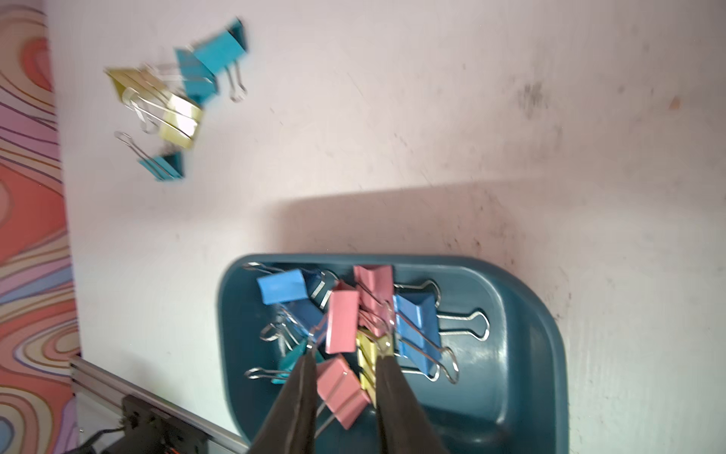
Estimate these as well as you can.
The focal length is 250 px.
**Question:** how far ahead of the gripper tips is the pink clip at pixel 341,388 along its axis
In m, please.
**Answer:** 0.081 m

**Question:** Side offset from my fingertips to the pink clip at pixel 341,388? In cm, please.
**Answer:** Left by 1.1 cm

